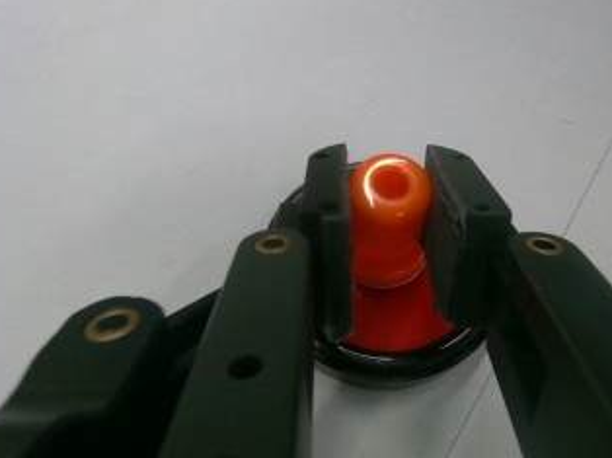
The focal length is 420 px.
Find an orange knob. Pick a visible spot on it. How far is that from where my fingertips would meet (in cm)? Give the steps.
Where the fingertips would meet: pixel (375, 205), depth ≈ 10.8 cm
Orange knob: pixel (388, 180), depth ≈ 9.3 cm
Ahead = object depth - fingertip depth = 9.3 - 10.8 = -1.5 cm
Right of the fingertips ≈ 0.2 cm
Down from the fingertips ≈ -0.5 cm
Distance = √(ahead² + right² + down²) = √((-1.5)² + 0.2² + (-0.5)²) = 1.6 cm
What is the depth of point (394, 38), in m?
0.194
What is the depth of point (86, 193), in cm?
13.8
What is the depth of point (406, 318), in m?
0.106
